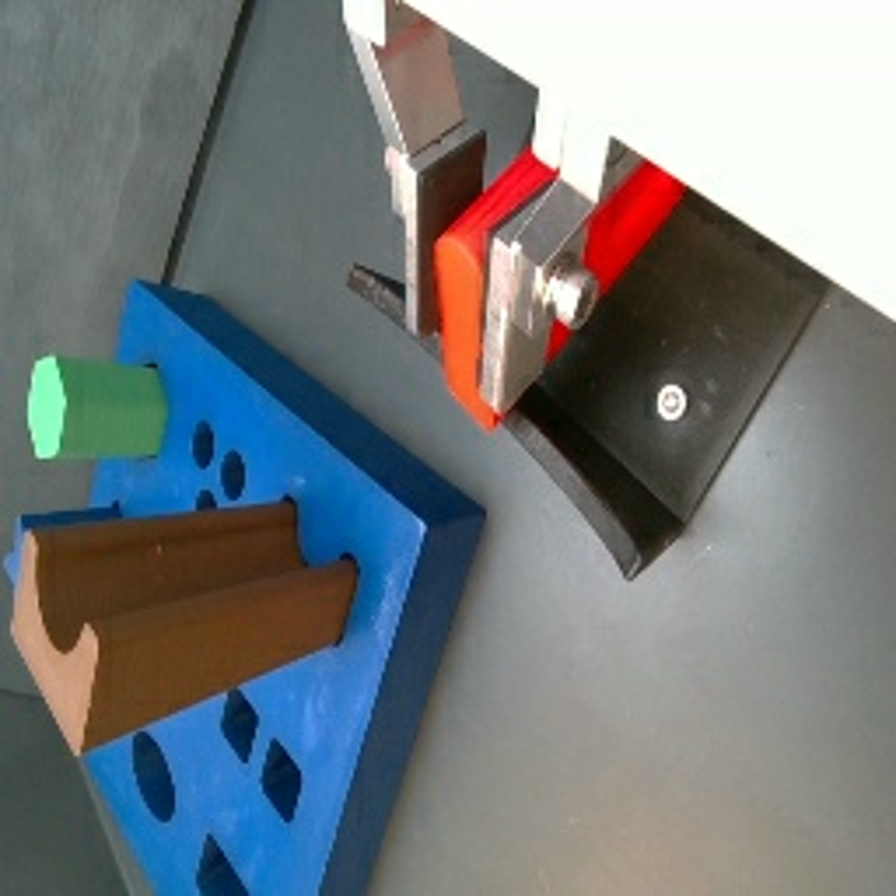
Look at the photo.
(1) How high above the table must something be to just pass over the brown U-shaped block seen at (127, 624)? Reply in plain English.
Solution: It reaches 15.0cm.
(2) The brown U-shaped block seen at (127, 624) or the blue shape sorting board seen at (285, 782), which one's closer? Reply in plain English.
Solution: The brown U-shaped block is in front.
